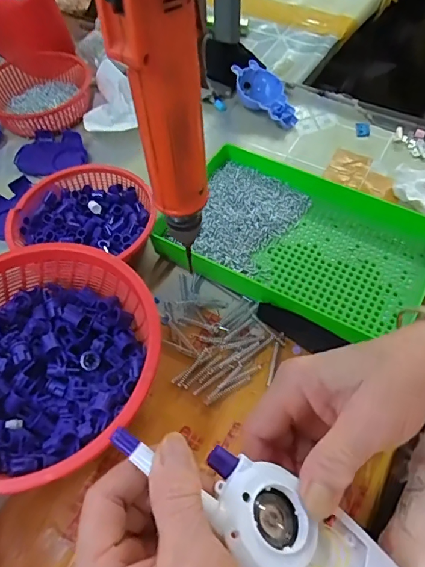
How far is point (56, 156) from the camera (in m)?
0.520
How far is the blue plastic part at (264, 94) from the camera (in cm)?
55.4
